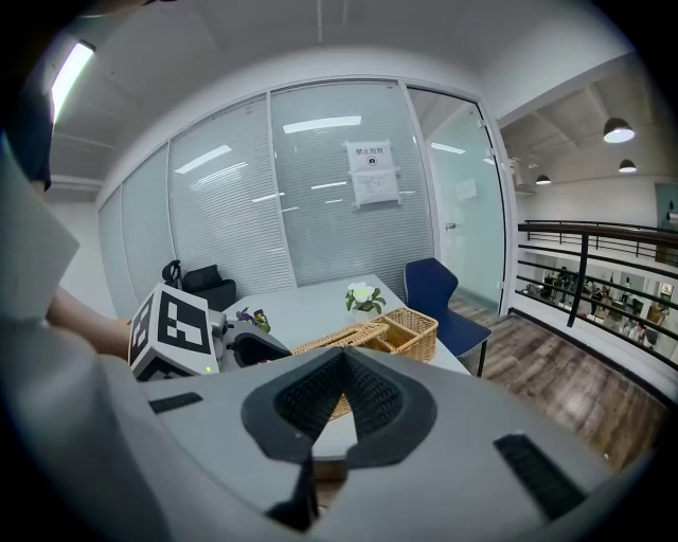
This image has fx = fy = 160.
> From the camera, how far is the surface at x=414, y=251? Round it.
46 inches
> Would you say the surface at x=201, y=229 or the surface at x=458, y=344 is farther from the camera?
the surface at x=201, y=229
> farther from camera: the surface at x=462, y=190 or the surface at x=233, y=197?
the surface at x=462, y=190
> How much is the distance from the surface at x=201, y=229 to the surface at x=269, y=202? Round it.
25 inches
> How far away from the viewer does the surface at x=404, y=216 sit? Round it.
44 inches
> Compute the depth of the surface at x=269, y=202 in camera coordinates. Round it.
41 inches
